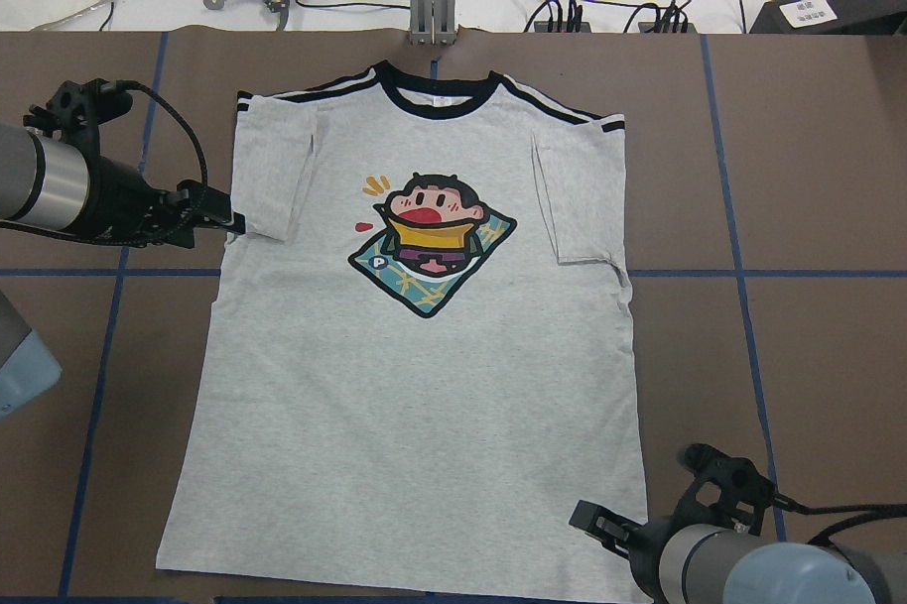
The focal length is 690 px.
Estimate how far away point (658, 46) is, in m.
1.037
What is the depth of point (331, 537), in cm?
77.7
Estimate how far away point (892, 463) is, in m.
0.820
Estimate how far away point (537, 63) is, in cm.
102.3
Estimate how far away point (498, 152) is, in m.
0.969
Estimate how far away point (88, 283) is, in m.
0.892
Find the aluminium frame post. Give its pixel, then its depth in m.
(432, 21), 0.987 m
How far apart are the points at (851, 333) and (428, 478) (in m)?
0.562
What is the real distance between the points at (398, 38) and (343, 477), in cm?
65.4
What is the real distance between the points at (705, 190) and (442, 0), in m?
0.444
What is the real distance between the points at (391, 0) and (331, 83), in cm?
31.0
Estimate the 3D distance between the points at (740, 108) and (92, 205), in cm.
85.6
